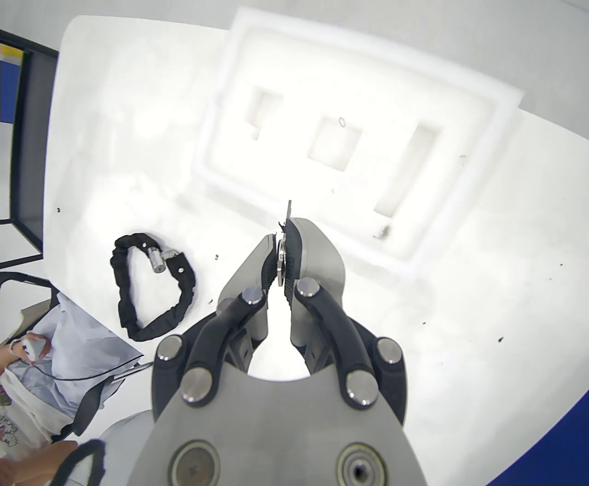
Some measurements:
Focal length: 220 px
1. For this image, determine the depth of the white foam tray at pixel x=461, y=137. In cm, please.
20.5 cm
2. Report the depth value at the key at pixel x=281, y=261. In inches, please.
4.4 in
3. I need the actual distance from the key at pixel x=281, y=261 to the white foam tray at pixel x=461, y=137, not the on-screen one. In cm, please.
22.5 cm
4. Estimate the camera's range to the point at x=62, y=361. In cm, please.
53.0 cm
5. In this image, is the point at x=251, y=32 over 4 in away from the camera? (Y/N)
Y
